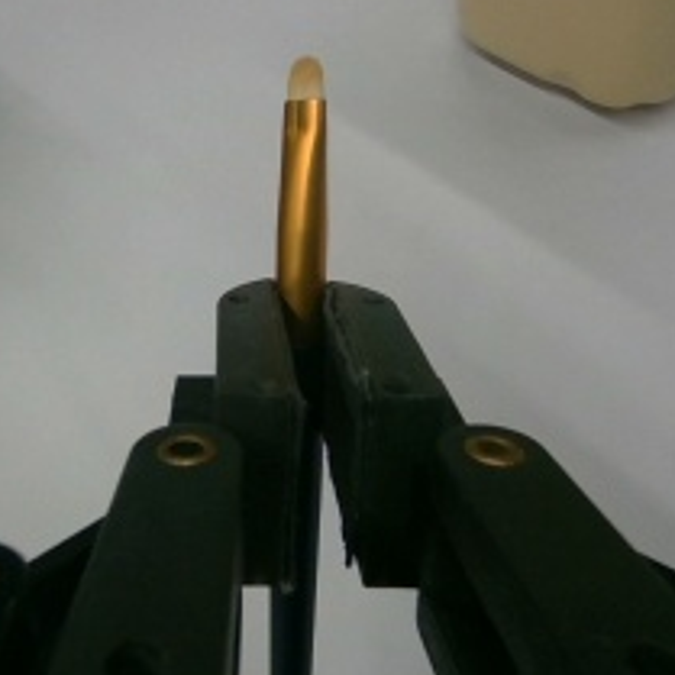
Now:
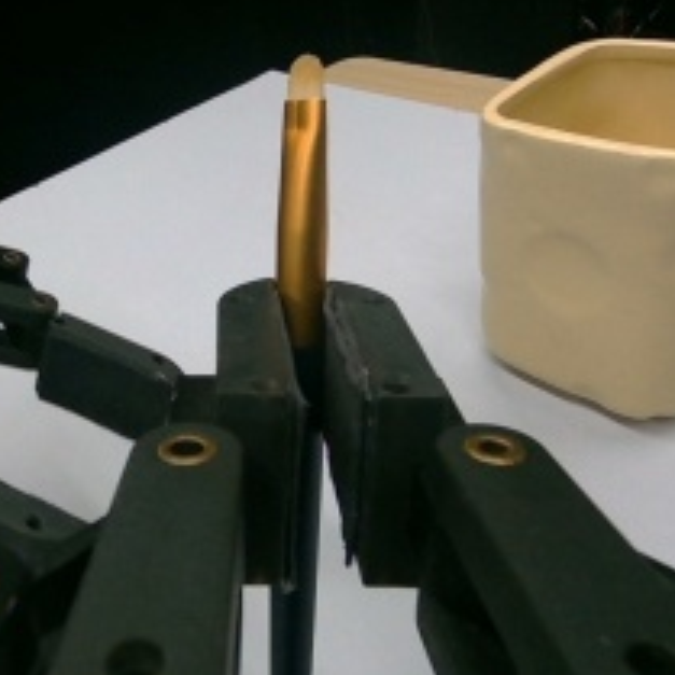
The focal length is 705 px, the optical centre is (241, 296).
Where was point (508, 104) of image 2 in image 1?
out of view
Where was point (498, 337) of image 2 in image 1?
[473, 18]
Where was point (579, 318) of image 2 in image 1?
out of view
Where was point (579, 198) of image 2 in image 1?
out of view
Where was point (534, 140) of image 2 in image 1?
out of view
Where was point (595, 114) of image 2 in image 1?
out of view
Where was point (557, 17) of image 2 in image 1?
out of view
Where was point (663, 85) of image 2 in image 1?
out of view
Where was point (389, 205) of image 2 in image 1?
out of view
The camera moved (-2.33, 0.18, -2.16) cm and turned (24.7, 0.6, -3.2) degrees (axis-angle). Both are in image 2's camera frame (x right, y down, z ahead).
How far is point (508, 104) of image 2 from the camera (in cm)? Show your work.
Match in image 1: out of view, so can't triangulate
Depth by eye ≈ 24.2 cm
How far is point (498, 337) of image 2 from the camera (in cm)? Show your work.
Match in image 1: (473, 18)
Lens distortion: small
With the camera's turn undone = (473, 18) rotated by (-24.7, -0.6, 3.2) degrees = (456, 347)
Disparity in x = 456 - 498 = -42 px
Pixels from centre = 456 - 241 = 215 px
Depth = (focal length · move right - pixels from centre · move ahead) / disparity = (705 · (-2.33) - 215 · (-2.16)) / (-42) = (-1642.65 - (-464.4)) / (-42) = -1178.25 / (-42) = 28.1 cm
